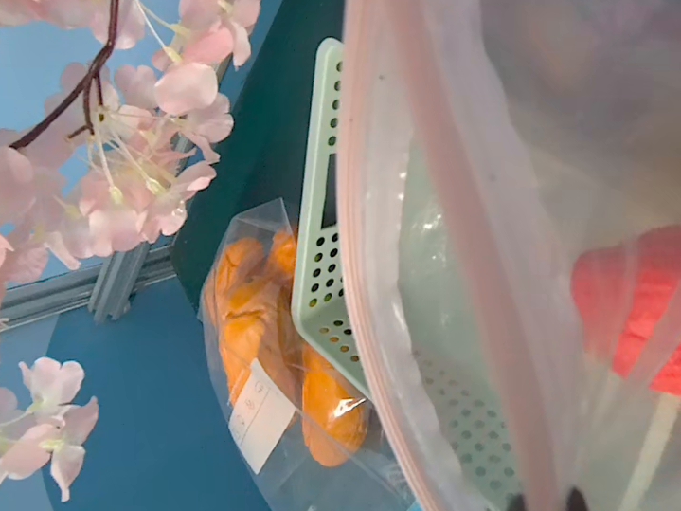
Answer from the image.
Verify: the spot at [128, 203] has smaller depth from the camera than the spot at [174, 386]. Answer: yes
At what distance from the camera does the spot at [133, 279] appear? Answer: about 0.987 meters
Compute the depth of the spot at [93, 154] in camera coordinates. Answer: about 0.323 meters
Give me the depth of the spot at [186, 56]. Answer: about 0.300 meters
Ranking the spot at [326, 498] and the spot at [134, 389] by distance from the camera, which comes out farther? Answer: the spot at [134, 389]
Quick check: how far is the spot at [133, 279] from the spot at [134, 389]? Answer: about 0.134 meters
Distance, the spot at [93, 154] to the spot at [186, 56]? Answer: about 0.059 meters
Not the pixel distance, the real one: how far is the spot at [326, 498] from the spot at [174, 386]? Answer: about 0.375 meters
